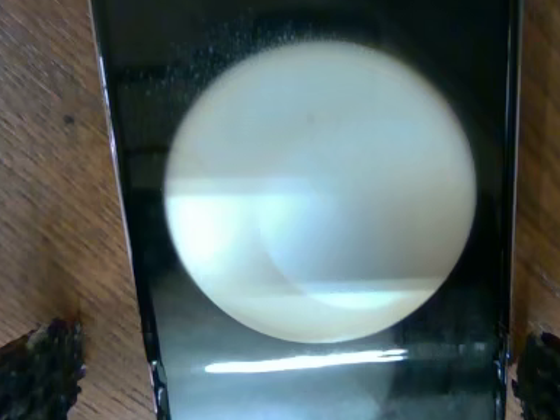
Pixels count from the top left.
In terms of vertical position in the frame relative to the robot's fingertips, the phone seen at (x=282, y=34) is further up.
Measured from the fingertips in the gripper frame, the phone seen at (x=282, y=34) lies 0.4cm to the left, 5.9cm up and 2.3cm forward.
